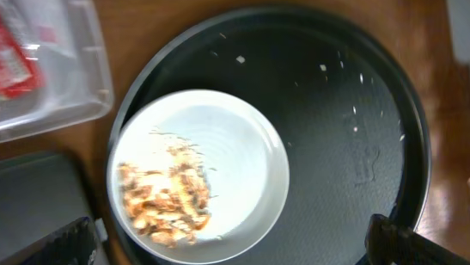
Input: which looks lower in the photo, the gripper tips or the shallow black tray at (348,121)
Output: the gripper tips
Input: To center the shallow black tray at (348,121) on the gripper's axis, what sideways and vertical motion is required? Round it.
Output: right: 13 cm, then down: 6 cm
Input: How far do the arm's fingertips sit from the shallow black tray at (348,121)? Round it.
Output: 27 cm
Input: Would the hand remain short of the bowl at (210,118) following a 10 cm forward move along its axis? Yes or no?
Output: yes
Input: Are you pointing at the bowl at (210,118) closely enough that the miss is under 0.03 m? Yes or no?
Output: no
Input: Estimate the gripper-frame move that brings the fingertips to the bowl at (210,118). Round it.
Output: left: 2 cm, then down: 5 cm, then forward: 21 cm
